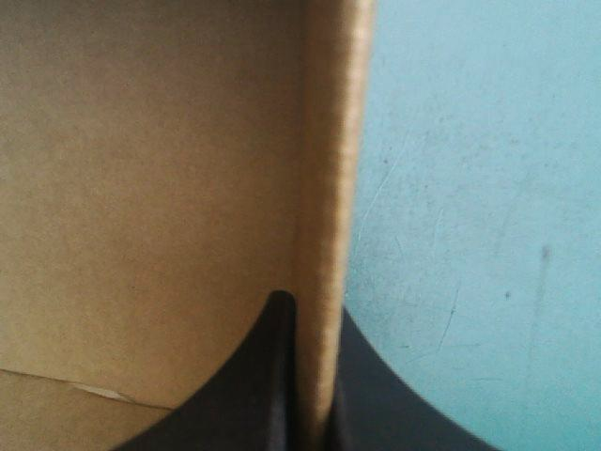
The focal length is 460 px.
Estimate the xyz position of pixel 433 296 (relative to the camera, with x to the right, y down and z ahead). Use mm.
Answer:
(86, 59, 296)

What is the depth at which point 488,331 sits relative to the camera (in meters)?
0.295

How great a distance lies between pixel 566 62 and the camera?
318mm

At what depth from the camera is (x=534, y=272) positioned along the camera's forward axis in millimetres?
300

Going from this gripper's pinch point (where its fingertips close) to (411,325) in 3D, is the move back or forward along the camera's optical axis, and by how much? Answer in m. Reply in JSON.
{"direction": "forward", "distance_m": 0.172}

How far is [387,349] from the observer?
292mm

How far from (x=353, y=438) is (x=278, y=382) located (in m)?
0.019

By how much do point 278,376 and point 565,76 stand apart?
32.1 centimetres

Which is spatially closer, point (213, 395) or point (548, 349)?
point (213, 395)

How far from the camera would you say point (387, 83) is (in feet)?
1.022

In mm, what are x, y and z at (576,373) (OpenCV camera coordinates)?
(175, 107, 295)

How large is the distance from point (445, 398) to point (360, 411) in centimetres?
25.2

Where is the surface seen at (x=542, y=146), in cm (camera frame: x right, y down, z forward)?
(16.1, -3.8, 31.0)

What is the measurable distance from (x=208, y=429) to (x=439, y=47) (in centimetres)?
30.7

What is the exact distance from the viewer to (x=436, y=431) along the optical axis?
6.4cm

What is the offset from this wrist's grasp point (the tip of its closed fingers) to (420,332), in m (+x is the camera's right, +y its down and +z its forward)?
(0.075, 0.049, 0.171)

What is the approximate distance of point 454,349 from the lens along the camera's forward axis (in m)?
0.293

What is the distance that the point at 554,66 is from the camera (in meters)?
0.317

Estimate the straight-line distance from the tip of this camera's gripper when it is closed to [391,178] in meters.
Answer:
0.197

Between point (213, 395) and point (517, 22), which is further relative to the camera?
point (517, 22)

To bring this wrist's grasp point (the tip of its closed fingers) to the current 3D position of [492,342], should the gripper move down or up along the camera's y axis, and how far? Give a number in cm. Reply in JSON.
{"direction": "down", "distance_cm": 5.5}

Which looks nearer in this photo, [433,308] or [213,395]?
[213,395]

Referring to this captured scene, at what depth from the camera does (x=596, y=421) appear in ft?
0.960

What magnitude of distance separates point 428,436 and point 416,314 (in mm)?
242

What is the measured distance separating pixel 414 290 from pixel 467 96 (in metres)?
0.134
